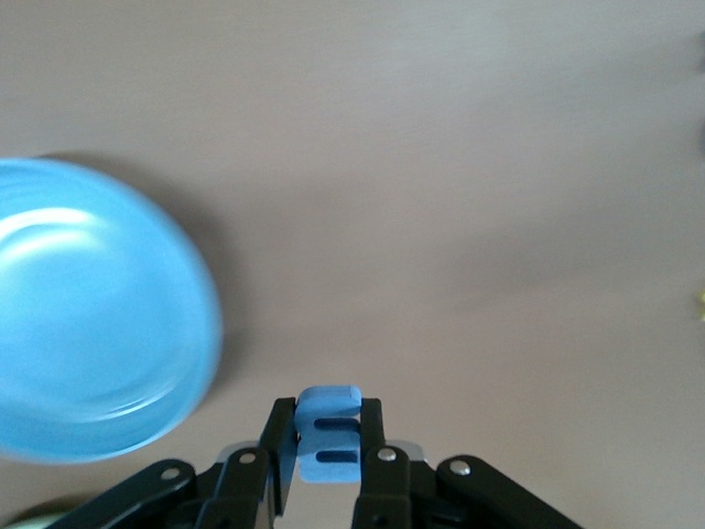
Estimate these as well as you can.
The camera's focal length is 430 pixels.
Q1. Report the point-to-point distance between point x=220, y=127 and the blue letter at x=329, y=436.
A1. The distance is about 193 mm.

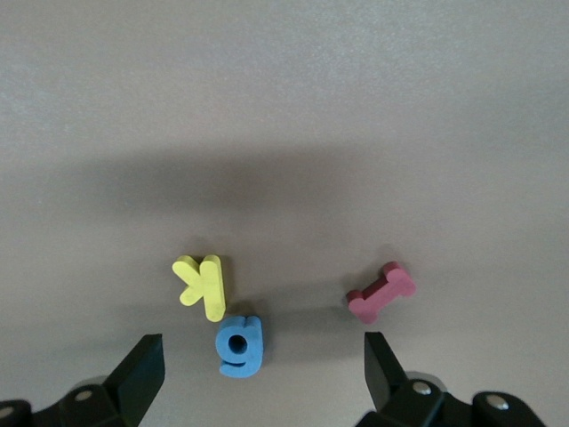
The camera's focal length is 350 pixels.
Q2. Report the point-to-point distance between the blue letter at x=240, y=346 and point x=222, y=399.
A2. The distance is about 41 mm.

